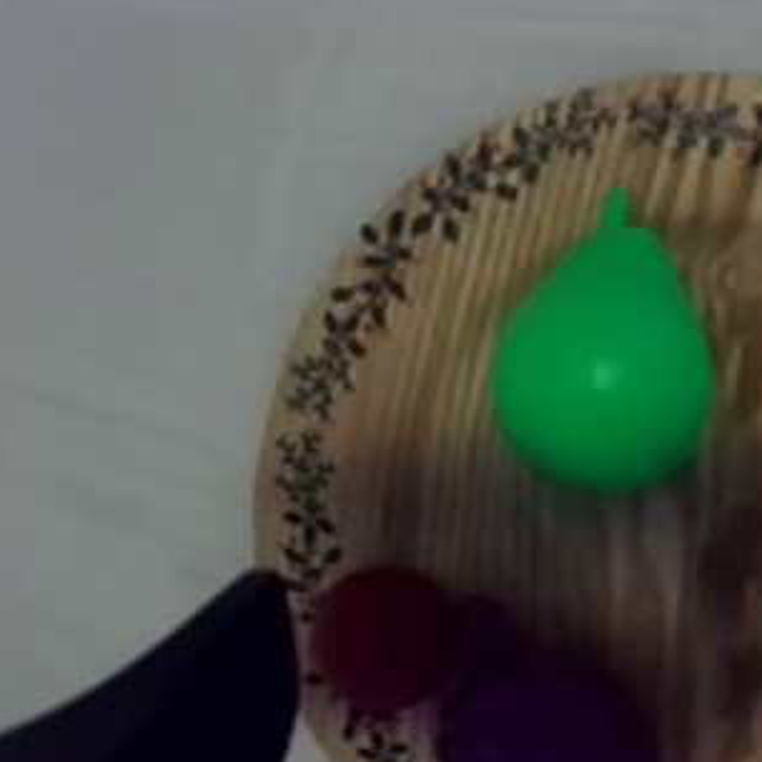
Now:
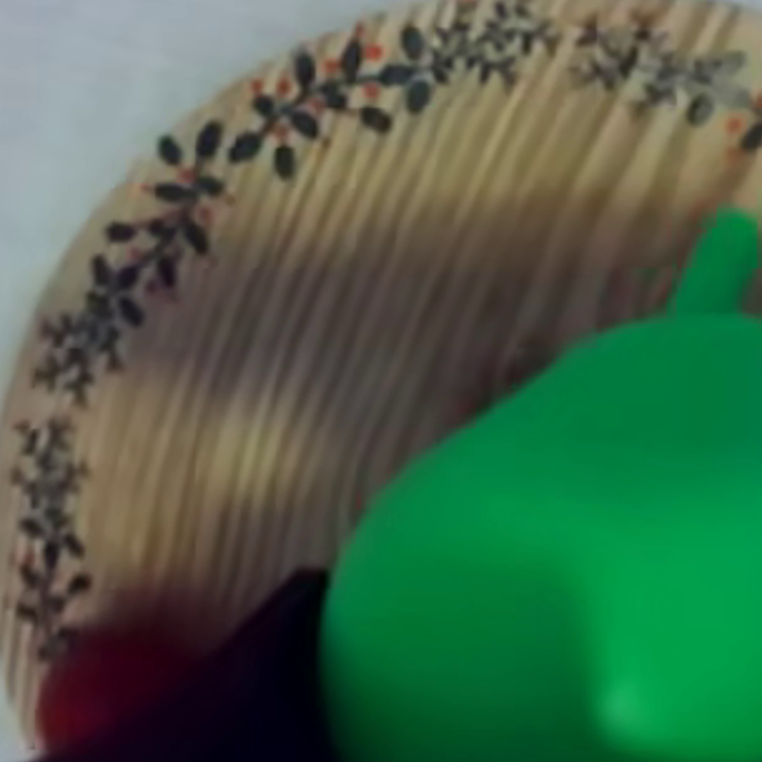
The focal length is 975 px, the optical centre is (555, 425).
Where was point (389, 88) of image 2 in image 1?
[512, 170]
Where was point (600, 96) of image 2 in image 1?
[650, 150]
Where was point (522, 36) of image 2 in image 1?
[591, 121]
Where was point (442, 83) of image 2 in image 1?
[545, 161]
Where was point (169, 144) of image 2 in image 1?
[368, 229]
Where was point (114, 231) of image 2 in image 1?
[337, 294]
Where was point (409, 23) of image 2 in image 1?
[517, 126]
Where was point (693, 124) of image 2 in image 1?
[713, 156]
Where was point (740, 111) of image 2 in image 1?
[743, 141]
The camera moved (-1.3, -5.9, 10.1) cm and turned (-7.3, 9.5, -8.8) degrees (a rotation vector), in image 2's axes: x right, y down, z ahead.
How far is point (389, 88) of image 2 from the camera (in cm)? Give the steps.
Same point in image 1: (512, 170)
Lens distortion: too large to triangulate
Estimated depth ≈ 22.2 cm
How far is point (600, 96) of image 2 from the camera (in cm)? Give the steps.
Same point in image 1: (650, 150)
Lens distortion: too large to triangulate
Estimated depth ≈ 22.1 cm
